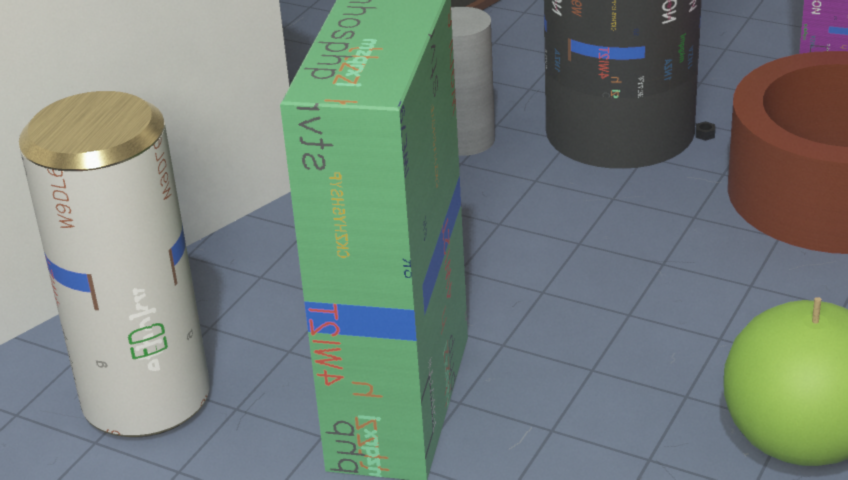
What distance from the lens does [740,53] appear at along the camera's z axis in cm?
86.7

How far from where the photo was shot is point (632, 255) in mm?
717

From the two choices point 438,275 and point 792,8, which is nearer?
point 438,275

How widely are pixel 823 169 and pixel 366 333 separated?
0.783ft

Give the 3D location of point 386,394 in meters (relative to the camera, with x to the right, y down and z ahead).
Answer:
(-0.014, 0.057, 0.580)

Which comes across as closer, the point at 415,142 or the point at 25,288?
the point at 415,142

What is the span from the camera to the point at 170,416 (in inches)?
24.67

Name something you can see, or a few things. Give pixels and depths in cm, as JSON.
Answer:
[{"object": "nut", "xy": [705, 130], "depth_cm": 79.3}]

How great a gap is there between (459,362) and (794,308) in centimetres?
14.4

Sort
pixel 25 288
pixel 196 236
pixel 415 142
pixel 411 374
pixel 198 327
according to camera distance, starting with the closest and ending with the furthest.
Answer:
pixel 415 142, pixel 411 374, pixel 198 327, pixel 25 288, pixel 196 236

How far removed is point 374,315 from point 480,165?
240mm

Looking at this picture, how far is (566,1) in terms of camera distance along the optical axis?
74.0 cm

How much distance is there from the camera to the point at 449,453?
2.018 ft

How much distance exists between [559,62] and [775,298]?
0.531 feet

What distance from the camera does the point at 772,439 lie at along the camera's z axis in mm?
575

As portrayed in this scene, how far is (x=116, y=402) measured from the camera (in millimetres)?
618

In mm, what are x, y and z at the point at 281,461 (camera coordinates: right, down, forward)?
(-56, 87, 617)

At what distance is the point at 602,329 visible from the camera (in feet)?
2.210
